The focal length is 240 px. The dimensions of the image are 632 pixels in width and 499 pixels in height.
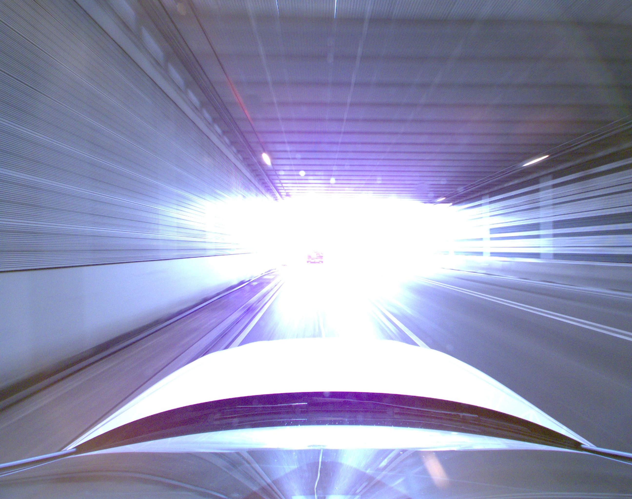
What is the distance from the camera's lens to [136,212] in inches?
164

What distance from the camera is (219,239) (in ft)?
25.3

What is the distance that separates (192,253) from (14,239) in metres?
3.51

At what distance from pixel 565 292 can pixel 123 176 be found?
1177 cm

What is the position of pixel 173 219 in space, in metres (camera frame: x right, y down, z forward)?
(-3.25, -0.62, 5.22)

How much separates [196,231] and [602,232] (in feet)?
48.1

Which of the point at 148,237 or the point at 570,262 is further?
the point at 570,262

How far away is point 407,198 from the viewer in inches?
716

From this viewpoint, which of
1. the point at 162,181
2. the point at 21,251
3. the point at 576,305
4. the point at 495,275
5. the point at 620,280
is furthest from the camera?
the point at 495,275

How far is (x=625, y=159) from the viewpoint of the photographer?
8.60 meters

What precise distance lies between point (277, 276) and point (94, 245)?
30.7 ft

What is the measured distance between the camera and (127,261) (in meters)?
3.95

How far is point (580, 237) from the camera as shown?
10.1 metres

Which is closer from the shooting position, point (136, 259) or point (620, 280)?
point (136, 259)

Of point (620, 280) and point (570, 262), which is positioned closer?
point (620, 280)

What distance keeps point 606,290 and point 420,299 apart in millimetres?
6576

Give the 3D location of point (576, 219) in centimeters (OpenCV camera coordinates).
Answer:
(1110, -121, 1027)

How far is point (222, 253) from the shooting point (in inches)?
313

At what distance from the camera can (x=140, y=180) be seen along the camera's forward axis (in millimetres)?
4274

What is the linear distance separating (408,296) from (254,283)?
20.1 ft

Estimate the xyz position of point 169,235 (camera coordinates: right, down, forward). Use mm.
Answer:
(-3250, -257, 5106)

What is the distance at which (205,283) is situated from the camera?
263 inches

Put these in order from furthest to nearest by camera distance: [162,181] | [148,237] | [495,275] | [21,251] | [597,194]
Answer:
[495,275]
[597,194]
[162,181]
[148,237]
[21,251]
